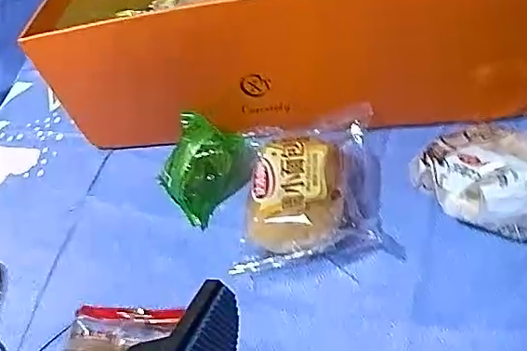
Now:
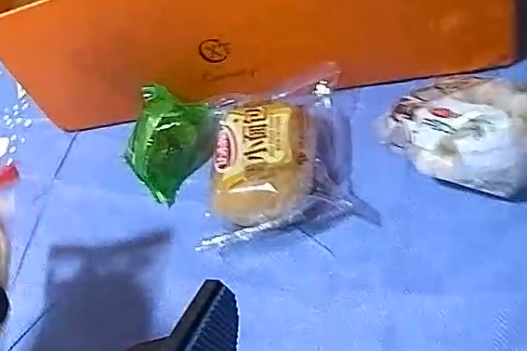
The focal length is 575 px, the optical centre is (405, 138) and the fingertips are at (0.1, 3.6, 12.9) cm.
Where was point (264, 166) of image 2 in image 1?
[300, 199]
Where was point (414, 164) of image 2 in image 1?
[440, 206]
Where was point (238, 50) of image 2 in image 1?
[277, 86]
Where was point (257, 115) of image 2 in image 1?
[295, 150]
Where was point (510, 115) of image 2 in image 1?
out of view
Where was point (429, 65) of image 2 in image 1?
[457, 111]
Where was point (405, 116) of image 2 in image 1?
[435, 161]
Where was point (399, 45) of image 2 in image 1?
[430, 92]
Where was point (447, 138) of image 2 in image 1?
[474, 184]
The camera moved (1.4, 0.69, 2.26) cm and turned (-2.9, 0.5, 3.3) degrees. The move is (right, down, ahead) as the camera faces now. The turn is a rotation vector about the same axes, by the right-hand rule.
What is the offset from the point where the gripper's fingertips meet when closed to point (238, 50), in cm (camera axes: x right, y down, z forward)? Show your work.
Same point in image 1: (277, 86)
Lens distortion: too large to triangulate
Depth by eye ≈ 32.2 cm
Right of the camera ≈ -9.7 cm
Down from the camera ≈ -5.1 cm
From the fingertips = (right, down, depth) − fingertips = (-9.7, -5.1, 32.2) − (0.1, 3.6, 12.9) = (-9.8, -8.7, 19.3) cm
Between the fingers? no
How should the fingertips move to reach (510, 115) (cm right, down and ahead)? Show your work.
Same point in image 1: out of view, so can't triangulate
Depth by eye ≈ 26.1 cm
Right of the camera = (x − centre x) × depth / focal length = (510 − 405) × 26.1 / 575 = 4.8 cm
Down from the camera = (y − centre y) × depth / focal length = (115 − 138) × 26.1 / 575 = -1.0 cm
From the fingertips = (right, down, depth) − fingertips = (4.8, -1.0, 26.1) − (0.1, 3.6, 12.9) = (4.7, -4.6, 13.2) cm
Between the fingers? no
